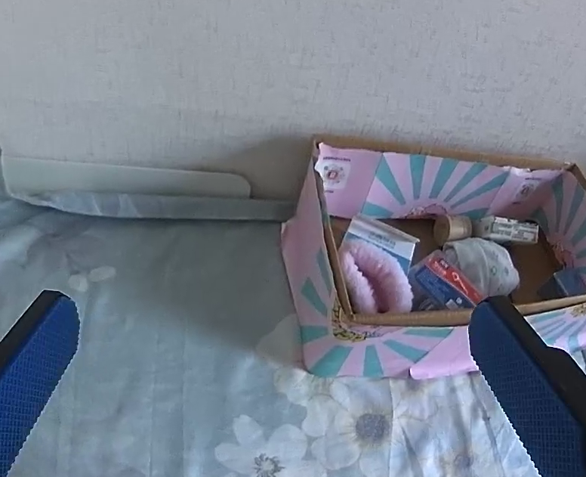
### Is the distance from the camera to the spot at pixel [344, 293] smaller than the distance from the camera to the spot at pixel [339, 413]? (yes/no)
yes

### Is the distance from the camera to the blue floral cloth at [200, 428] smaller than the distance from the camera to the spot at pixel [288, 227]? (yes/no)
yes

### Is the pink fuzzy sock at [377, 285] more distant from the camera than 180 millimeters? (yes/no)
yes

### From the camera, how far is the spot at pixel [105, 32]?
The camera is 316 millimeters from the spot at pixel [105, 32].

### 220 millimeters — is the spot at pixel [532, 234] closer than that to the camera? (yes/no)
no

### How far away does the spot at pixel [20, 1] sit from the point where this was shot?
Estimated at 280 millimeters.

